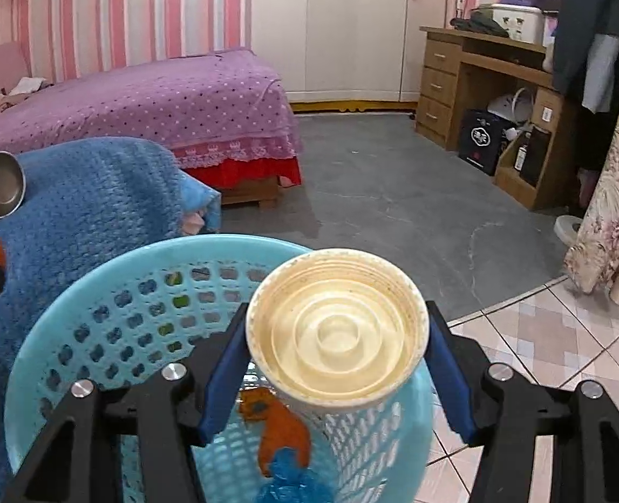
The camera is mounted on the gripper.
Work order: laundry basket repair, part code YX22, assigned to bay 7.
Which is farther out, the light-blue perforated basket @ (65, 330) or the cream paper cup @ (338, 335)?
the light-blue perforated basket
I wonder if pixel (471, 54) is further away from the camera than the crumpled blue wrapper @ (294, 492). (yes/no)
yes
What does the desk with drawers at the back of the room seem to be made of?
Wood
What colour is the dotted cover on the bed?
Purple
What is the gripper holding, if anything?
It is holding a round cream-coloured cup or bowl between its two jaws.
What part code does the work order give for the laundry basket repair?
YX22
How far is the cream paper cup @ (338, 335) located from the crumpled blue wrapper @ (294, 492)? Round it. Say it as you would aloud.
twenty-four centimetres
